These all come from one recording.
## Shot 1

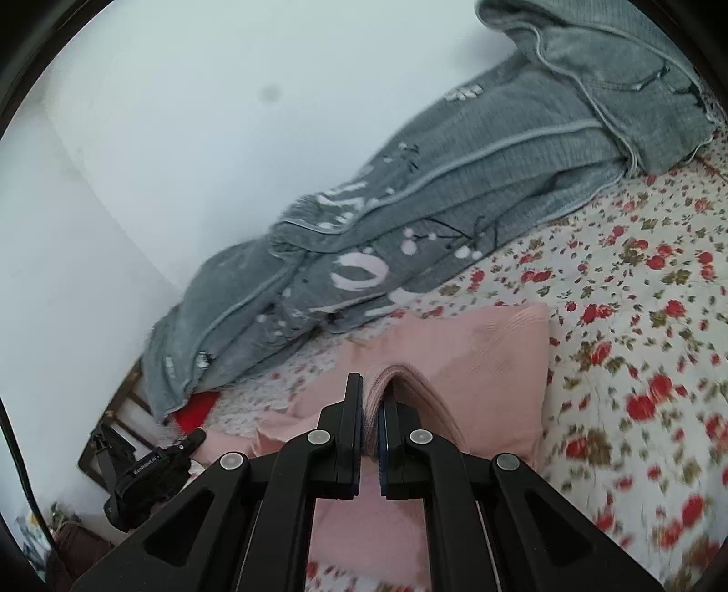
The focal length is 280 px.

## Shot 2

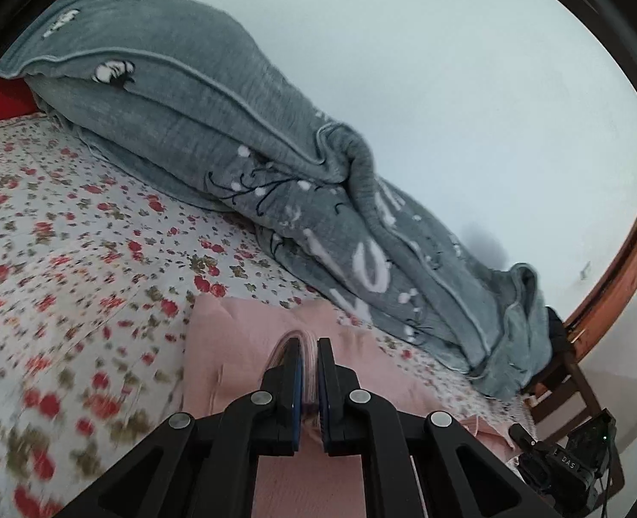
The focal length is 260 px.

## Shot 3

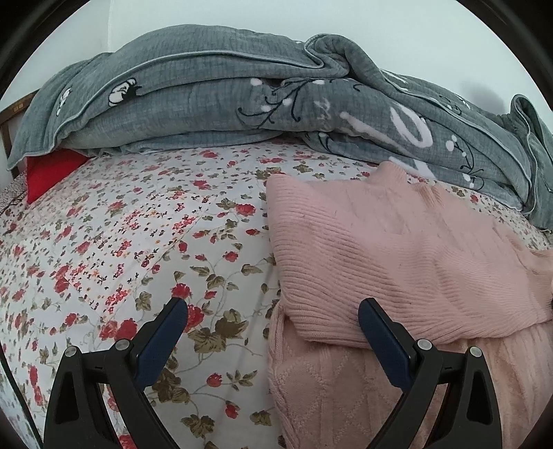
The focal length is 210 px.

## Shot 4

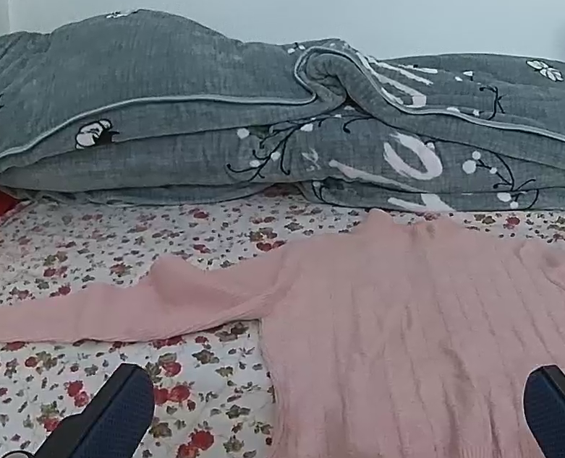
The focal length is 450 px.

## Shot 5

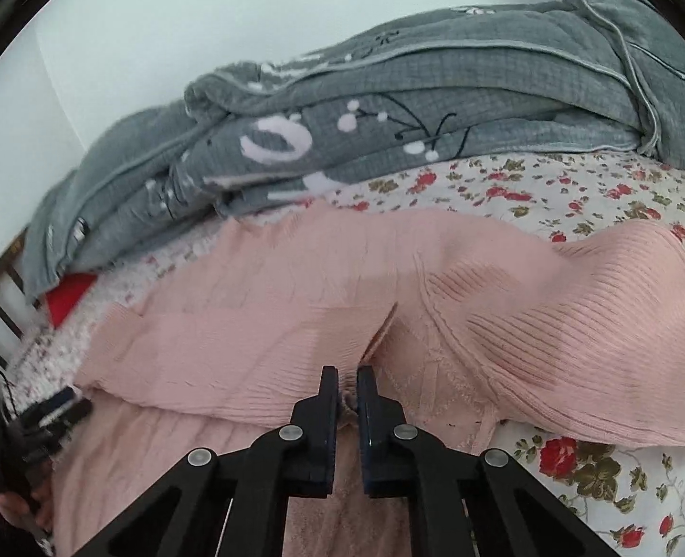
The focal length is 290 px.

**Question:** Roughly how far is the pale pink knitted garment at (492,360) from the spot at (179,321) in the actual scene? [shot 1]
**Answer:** 86.8 cm

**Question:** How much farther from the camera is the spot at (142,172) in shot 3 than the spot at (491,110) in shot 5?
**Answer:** 4.5 cm

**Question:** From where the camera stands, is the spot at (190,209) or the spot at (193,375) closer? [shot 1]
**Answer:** the spot at (193,375)

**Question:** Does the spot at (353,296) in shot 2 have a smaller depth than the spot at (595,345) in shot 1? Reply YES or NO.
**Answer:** NO

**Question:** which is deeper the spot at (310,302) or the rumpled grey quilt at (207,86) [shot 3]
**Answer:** the rumpled grey quilt at (207,86)

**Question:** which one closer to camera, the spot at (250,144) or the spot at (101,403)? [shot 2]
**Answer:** the spot at (101,403)

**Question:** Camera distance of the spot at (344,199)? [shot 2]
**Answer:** 42.5 cm

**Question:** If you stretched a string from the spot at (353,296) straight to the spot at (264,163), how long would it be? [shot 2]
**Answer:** 25.7 cm

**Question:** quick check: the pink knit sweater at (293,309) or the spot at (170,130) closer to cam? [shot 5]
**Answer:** the pink knit sweater at (293,309)

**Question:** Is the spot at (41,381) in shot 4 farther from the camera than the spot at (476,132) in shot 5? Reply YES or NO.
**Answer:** YES

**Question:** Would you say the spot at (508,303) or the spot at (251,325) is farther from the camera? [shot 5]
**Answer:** the spot at (251,325)

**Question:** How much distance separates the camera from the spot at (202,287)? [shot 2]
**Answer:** 27.6 cm

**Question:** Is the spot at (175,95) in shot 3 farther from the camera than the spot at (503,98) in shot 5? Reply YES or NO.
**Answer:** YES

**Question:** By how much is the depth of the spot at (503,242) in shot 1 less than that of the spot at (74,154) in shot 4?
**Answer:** 33.5 cm

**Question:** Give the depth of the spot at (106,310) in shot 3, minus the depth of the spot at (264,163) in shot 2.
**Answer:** -25.0 cm

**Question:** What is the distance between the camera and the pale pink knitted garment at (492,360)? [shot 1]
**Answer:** 22.2 cm

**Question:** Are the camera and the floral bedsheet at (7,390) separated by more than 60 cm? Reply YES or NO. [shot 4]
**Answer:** NO

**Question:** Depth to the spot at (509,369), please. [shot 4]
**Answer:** 35.7 cm

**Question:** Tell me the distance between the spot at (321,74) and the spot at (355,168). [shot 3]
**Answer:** 17.9 cm

